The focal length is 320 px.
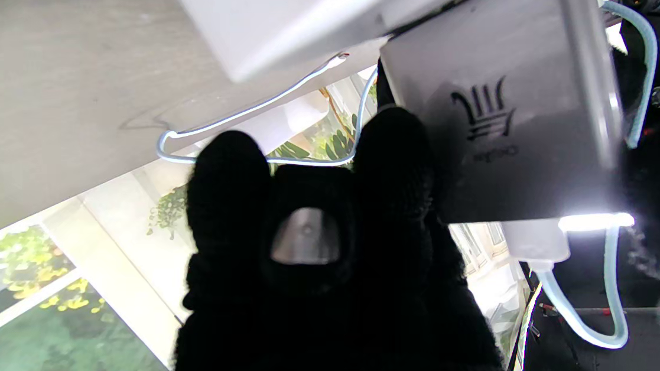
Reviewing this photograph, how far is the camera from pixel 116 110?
145mm

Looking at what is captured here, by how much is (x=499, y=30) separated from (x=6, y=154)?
6.95 inches

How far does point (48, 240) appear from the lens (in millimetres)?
393

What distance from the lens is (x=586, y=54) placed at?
0.236 feet

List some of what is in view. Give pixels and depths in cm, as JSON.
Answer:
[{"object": "charger", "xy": [498, 123], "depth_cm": 9.0}]

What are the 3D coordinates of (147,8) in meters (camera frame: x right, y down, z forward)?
(-0.042, -0.041, 0.077)

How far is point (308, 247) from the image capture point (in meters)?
0.079

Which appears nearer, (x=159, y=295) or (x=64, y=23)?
(x=64, y=23)

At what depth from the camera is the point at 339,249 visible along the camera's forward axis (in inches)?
3.13

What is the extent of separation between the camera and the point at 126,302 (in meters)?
0.444

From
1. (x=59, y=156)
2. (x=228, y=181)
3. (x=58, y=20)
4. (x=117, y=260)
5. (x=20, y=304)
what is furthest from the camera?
(x=117, y=260)

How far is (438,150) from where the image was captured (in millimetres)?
105

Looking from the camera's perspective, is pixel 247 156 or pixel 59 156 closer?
pixel 247 156

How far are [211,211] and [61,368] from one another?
1.510 feet

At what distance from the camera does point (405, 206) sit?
8.7 centimetres

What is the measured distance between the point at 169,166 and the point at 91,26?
1.513 feet

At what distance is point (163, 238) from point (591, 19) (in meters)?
0.522

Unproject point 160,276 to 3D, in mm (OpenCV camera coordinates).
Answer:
(-240, 130, 476)
